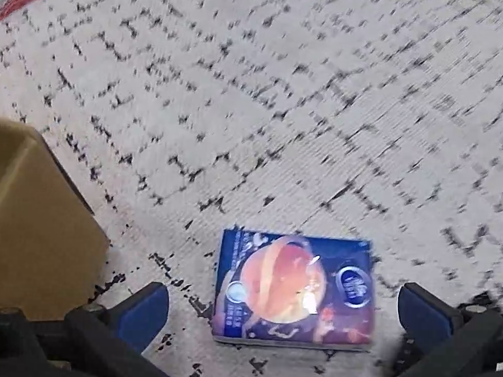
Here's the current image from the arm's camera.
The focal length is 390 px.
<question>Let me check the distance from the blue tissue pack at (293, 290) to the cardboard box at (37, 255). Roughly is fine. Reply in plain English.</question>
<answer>Approximately 102 mm.</answer>
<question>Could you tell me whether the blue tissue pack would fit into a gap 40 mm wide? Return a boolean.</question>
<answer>false</answer>
